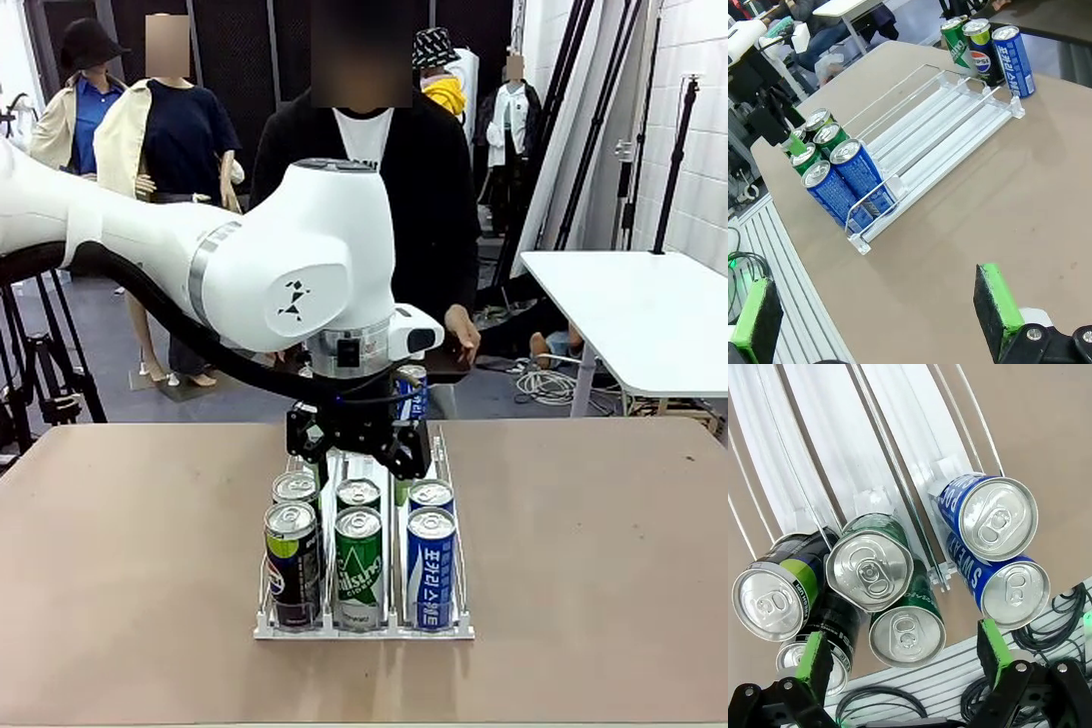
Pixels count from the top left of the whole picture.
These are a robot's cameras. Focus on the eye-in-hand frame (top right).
(1) Depth-wise, pixel <999, 263> or the dark tray near <1057, 14>: which comes first?
Solution: Pixel <999, 263>
(2) distance from camera to the grey slotted rail near <791, 286>?
Solution: 77.3 centimetres
(3) Relative to the camera, is pixel <842, 349> farther off than pixel <829, 289>? True or false?
Solution: True
